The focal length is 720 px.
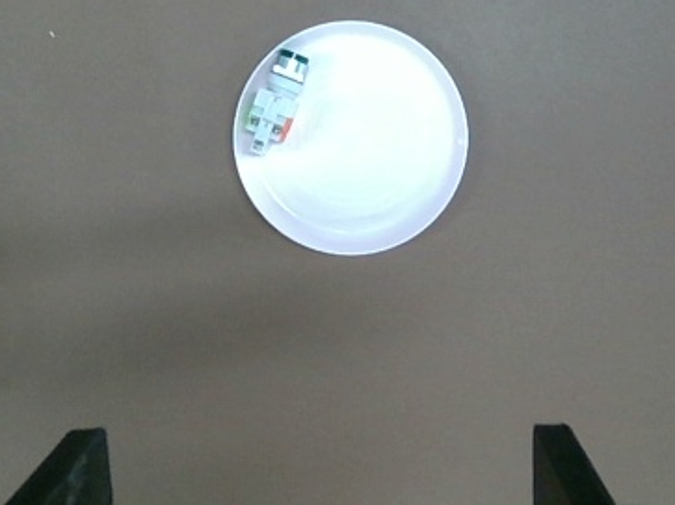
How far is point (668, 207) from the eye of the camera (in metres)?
0.581

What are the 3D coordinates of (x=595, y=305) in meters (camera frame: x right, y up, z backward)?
(0.216, -0.044, -0.598)

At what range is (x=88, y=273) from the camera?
604 millimetres

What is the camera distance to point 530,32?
557 mm

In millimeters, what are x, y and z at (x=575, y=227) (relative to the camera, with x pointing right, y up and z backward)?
(197, 21, -586)

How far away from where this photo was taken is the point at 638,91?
56.3cm

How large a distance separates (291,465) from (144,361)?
0.152 metres

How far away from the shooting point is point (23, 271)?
0.605 m

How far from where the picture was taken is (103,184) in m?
0.589

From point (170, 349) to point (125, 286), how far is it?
6.4 centimetres

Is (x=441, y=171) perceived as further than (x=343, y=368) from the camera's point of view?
No

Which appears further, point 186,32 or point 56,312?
point 56,312

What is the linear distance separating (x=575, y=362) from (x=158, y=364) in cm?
34.8

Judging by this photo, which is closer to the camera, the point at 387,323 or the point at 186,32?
the point at 186,32

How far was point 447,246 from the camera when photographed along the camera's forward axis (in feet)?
1.942

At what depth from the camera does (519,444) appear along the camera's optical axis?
2.045 ft

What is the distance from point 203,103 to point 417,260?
216 mm

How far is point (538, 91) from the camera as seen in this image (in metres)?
0.566

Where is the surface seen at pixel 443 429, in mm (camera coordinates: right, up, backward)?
(90, -149, -622)

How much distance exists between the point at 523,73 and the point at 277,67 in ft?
0.645

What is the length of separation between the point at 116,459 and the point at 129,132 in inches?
10.89
